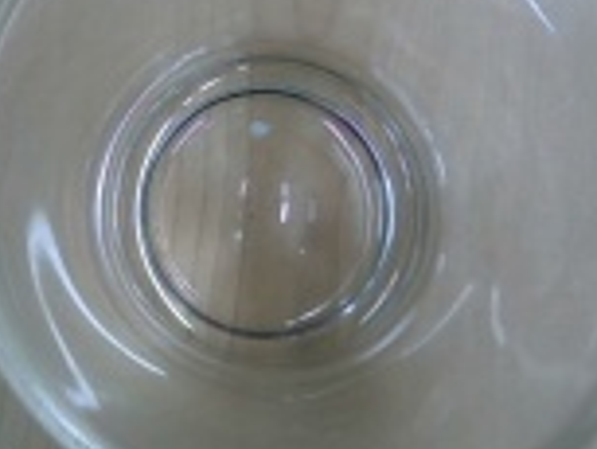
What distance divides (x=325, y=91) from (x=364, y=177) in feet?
0.06

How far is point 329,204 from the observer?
0.16 metres

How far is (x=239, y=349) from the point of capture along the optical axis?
0.499 feet

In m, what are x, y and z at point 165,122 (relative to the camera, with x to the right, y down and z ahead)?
(-0.025, -0.019, 0.153)

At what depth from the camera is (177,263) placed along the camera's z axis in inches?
6.16

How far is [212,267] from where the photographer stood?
0.16m

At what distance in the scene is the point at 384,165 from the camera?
0.15 m

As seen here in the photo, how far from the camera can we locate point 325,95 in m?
0.16

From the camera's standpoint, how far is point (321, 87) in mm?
156

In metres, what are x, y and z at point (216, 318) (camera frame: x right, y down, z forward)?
(-0.015, 0.017, 0.155)

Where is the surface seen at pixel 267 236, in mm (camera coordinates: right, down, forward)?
(-6, 2, 158)

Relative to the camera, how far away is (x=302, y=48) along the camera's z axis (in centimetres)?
14.9

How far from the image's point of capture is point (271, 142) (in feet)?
0.53
